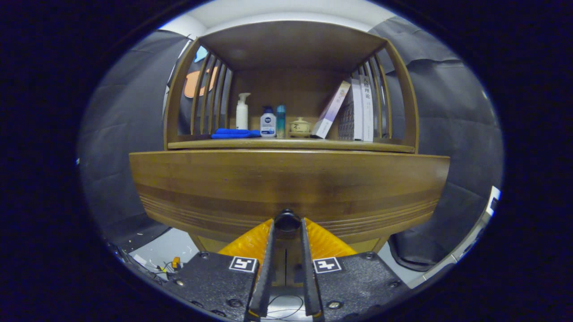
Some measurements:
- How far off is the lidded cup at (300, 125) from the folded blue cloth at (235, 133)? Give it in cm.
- 21.8 cm.
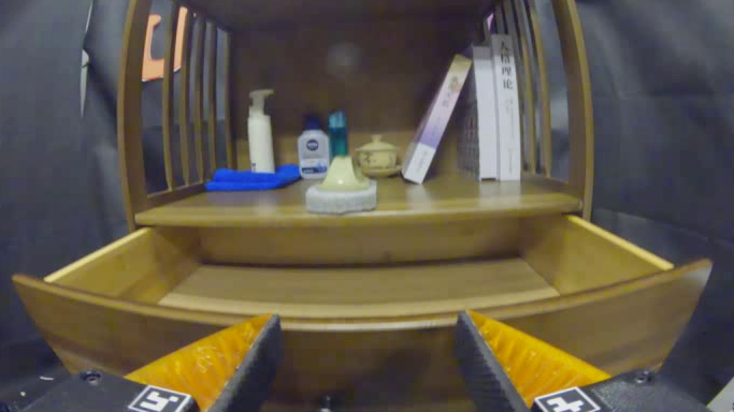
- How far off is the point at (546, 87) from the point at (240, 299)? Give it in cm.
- 49.7 cm.
